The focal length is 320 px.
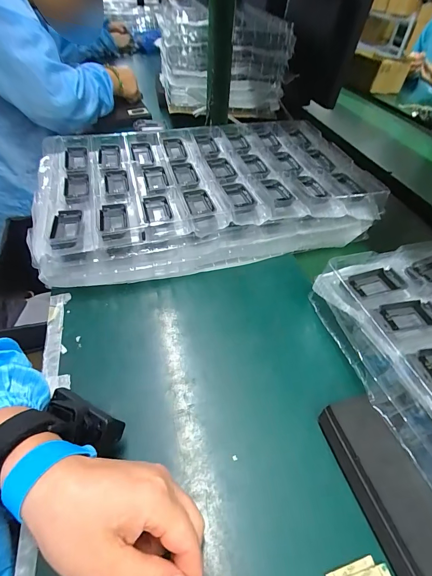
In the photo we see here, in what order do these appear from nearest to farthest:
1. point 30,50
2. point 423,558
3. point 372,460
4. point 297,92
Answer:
point 423,558, point 372,460, point 30,50, point 297,92

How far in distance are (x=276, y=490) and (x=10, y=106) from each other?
0.772 meters

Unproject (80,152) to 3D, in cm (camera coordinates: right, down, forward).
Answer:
(-21.2, -21.2, 50.4)

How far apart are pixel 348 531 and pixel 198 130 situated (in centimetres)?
57.6

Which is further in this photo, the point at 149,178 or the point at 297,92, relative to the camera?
the point at 297,92

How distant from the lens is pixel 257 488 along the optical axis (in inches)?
11.18

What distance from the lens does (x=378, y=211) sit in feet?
1.552

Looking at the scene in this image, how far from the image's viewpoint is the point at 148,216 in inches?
17.79

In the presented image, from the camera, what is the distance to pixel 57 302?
1.355ft

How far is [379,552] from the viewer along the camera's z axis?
0.823 feet

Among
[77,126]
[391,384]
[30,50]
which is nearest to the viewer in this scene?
[391,384]

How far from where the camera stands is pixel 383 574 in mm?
243

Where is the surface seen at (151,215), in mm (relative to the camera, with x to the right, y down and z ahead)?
(-91, -102, 452)

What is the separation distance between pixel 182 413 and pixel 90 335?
14.9 cm

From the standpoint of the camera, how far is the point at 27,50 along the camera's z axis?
0.523 meters

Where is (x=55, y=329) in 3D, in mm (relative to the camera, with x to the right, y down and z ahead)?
(-192, 50, 386)

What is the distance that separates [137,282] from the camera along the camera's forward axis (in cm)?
44.8

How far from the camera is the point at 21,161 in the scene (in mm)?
712

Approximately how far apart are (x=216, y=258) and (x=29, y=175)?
556 mm

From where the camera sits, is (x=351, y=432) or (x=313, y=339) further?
(x=313, y=339)

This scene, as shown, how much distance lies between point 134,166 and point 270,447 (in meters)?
0.428

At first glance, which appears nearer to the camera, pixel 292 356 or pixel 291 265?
pixel 292 356

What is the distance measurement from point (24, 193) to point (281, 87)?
24.82 inches
